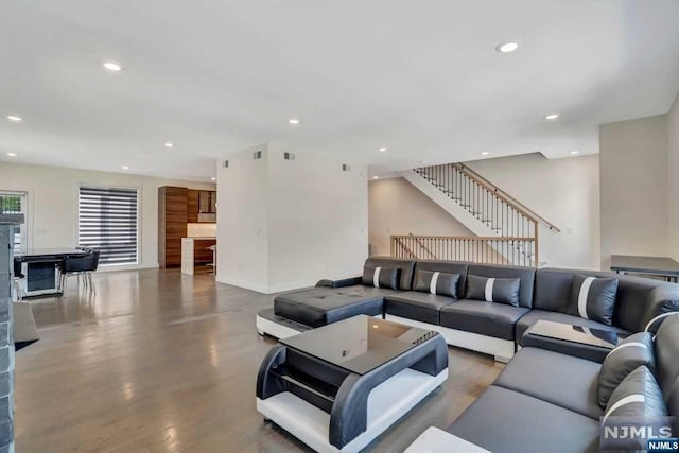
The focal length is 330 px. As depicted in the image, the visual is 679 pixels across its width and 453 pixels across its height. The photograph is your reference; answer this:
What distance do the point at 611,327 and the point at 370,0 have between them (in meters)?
3.22

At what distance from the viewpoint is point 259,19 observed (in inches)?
97.1

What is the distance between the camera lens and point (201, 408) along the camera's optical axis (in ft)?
7.59

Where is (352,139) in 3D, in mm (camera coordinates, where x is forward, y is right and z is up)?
(5961, 240, 1574)

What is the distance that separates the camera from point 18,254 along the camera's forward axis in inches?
222

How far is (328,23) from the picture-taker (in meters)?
2.53

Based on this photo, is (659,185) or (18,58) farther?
(659,185)

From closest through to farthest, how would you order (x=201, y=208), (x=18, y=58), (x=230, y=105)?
(x=18, y=58), (x=230, y=105), (x=201, y=208)

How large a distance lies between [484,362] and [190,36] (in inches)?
150

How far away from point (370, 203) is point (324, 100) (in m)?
7.58

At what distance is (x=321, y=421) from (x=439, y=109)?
3985mm

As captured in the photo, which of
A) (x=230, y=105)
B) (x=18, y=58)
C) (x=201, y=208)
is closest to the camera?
(x=18, y=58)

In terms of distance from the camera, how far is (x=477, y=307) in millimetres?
3357

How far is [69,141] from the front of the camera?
19.5ft

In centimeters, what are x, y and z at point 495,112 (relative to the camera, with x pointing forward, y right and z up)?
(457, 217, 158)

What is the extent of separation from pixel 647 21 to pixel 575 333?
2.40 meters

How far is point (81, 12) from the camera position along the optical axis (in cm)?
236

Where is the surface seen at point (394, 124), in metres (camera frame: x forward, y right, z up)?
(5.10, 0.85, 1.58)

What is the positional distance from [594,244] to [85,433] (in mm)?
9087

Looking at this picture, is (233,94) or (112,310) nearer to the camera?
(233,94)

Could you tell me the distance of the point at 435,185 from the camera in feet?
29.8

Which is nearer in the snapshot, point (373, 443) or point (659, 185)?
point (373, 443)

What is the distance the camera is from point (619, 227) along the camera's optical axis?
188 inches
